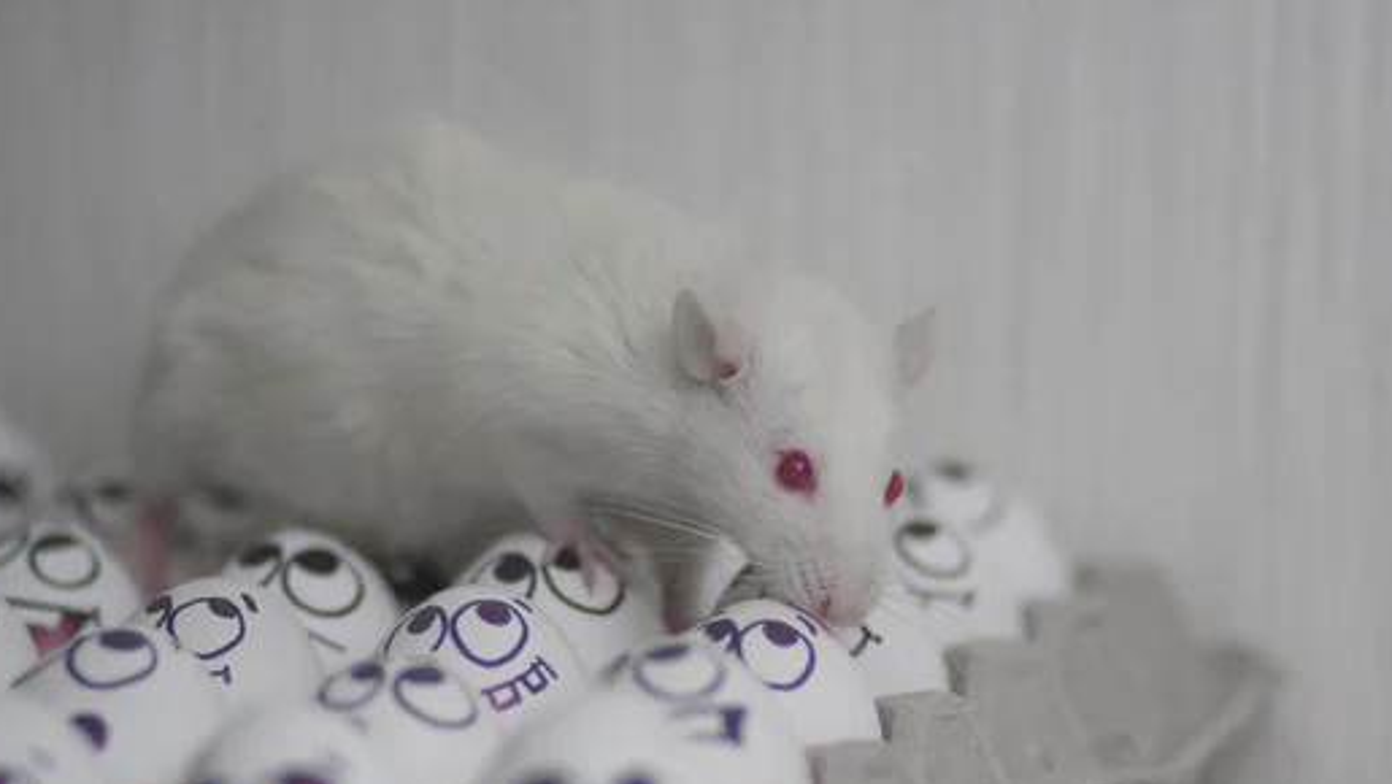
If I'm looking through this camera, how far away is the surface at 739,733?
Its depth is about 0.434 meters.

Is the surface at 982,20 nearer the camera than the white rat at 525,377, or is it the reverse?
I'd say the white rat at 525,377.

Give an estimate of the distance between the white rat at 525,377 and the surface at 1039,101.
That's roughly 0.166 meters.

What is the Euclidean distance between the surface at 82,350 and the surface at 739,733?
Estimated: 0.331 meters.

How far does the camera sit from the surface at 82,350?
0.698 meters from the camera.

what is distance of the surface at 1039,101 to the camera
Close to 0.631 meters.

